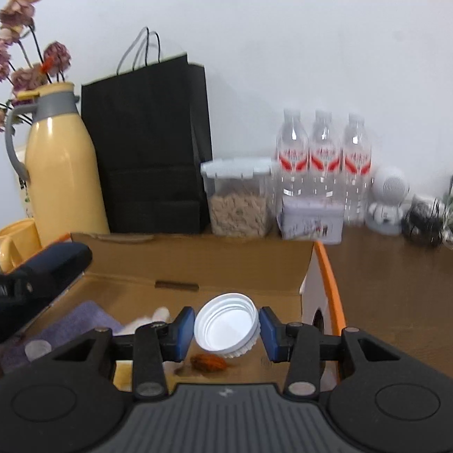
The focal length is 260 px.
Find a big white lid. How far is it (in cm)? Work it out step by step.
Position in the image: (239, 167)
Edges: (200, 168), (277, 168)
Apparent span = 277 − 200 = 77 px
True span ≈ 12.3 cm
Distance from the camera = focal length × true span ÷ apparent span = 260 × 12.3 ÷ 77 = 41.5 cm
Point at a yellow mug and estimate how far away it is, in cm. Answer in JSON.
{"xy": [18, 241], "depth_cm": 34.3}
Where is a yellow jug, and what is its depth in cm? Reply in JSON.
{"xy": [61, 173], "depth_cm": 33.2}
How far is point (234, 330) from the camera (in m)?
0.134
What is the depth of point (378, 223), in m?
0.457
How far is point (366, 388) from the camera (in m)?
0.052
